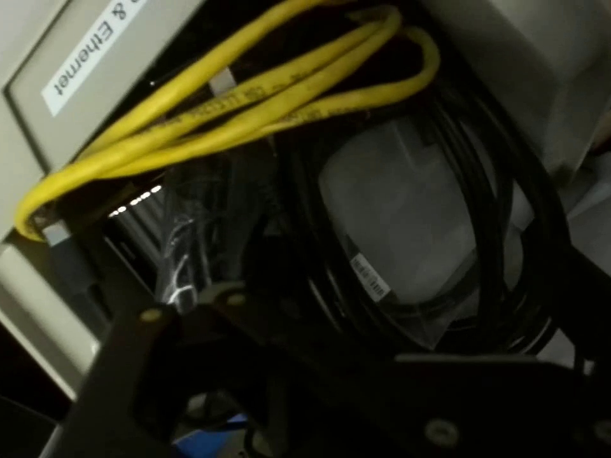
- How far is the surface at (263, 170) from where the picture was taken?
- About 16 cm
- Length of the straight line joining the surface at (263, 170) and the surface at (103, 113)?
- About 5 cm
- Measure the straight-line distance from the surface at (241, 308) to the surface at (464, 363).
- About 5 cm
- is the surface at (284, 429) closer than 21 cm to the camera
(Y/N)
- Y
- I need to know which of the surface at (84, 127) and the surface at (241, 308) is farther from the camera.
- The surface at (84, 127)
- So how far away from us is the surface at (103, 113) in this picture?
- About 15 cm
